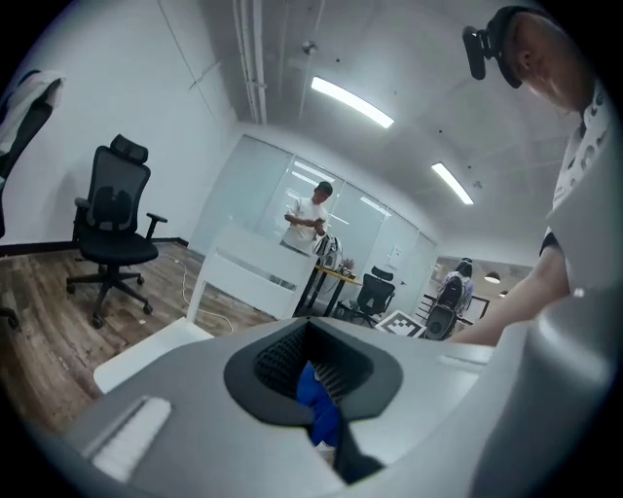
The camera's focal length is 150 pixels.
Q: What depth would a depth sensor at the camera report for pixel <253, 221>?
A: about 2.49 m
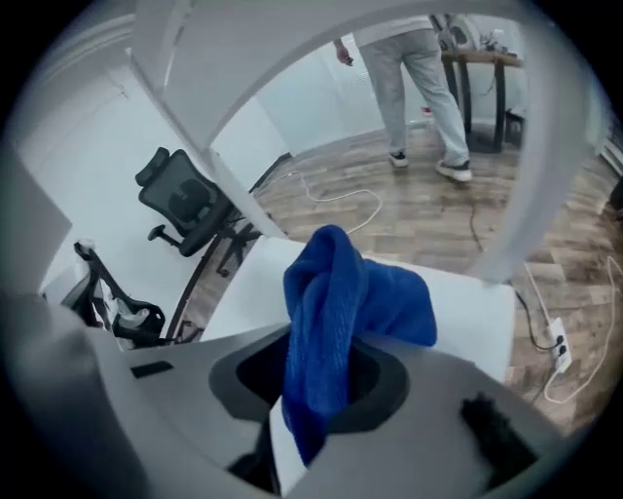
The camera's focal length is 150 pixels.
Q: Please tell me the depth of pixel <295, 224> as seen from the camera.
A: about 1.05 m
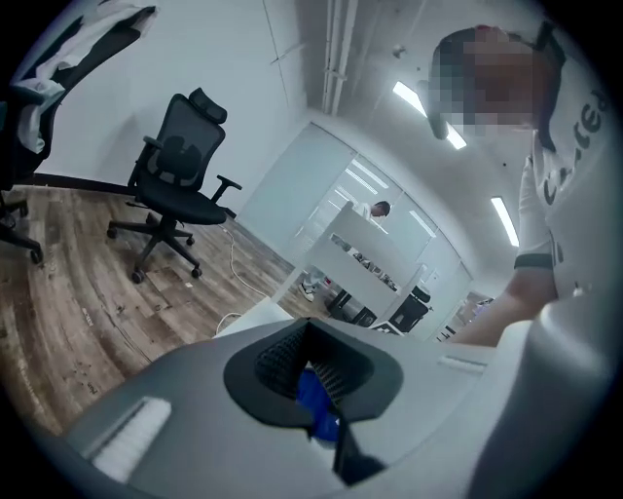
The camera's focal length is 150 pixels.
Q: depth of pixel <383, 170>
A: about 2.41 m
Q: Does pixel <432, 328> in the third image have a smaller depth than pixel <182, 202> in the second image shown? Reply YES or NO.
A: NO
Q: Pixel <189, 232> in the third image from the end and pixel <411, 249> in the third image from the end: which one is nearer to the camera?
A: pixel <189, 232> in the third image from the end
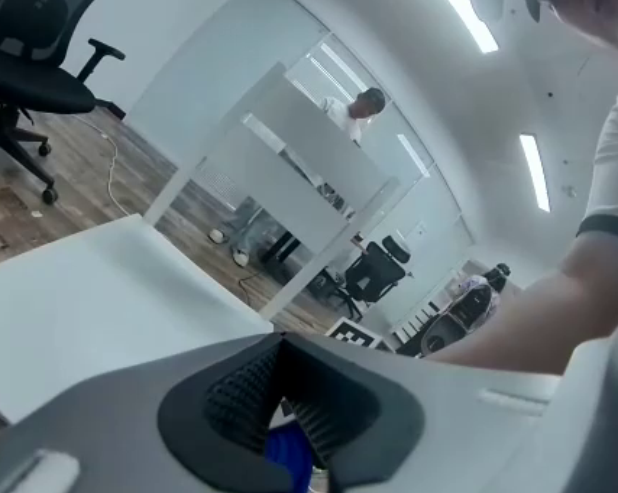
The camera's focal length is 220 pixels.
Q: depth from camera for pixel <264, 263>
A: about 2.00 m
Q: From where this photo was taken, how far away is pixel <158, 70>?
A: about 1.57 m
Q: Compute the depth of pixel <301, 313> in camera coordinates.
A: about 1.86 m
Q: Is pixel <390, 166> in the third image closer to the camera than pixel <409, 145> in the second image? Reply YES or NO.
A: NO
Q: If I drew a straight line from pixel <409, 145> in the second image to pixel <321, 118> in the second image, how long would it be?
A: about 1.29 m
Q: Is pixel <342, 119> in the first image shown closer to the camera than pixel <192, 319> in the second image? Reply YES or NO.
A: NO
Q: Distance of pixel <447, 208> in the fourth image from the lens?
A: about 3.25 m
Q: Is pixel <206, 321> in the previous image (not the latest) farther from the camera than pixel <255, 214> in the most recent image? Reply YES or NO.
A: NO
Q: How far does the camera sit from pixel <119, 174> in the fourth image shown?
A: about 1.08 m
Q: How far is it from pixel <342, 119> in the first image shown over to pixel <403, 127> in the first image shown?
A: about 1.26 m
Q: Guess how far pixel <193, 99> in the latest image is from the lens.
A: about 1.83 m
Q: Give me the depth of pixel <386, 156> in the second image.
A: about 1.07 m
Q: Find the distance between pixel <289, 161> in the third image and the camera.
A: about 2.45 m
